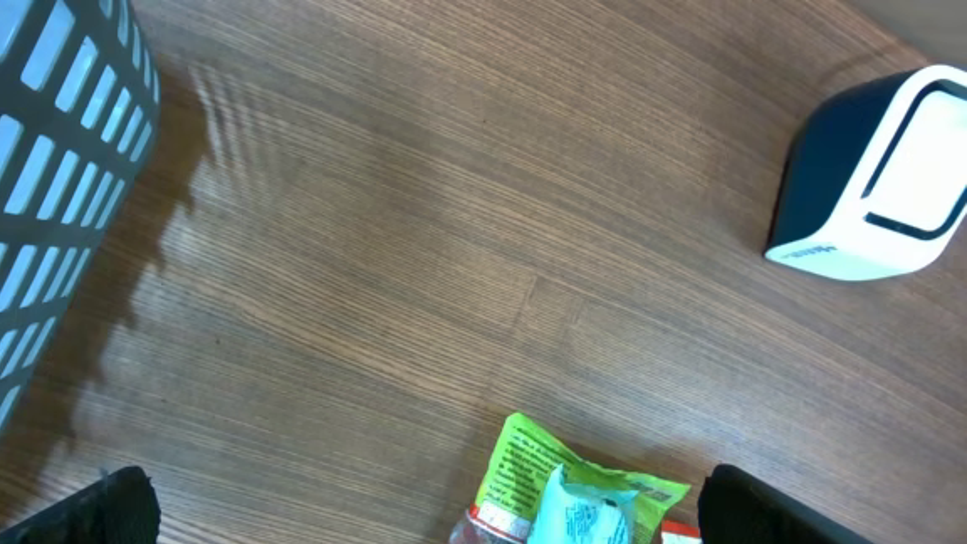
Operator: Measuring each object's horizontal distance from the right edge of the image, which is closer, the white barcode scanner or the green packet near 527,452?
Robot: The white barcode scanner.
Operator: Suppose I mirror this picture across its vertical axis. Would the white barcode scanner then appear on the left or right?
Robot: Left.
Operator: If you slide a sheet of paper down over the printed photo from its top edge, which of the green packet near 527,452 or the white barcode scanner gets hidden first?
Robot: The white barcode scanner.
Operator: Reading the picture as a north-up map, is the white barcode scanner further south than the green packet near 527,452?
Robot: No.
